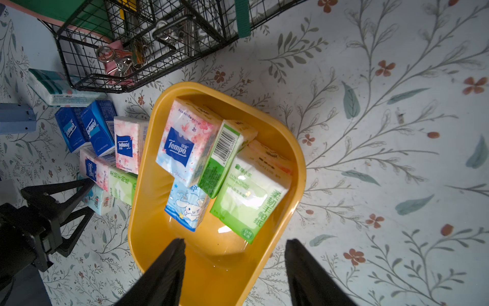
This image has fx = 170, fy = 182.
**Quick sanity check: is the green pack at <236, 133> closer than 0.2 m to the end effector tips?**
Yes.

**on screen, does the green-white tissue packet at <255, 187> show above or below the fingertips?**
Above.

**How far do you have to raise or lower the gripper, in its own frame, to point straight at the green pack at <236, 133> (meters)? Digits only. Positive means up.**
0.028

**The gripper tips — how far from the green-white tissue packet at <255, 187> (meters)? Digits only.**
0.064

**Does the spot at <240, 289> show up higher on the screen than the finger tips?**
No.

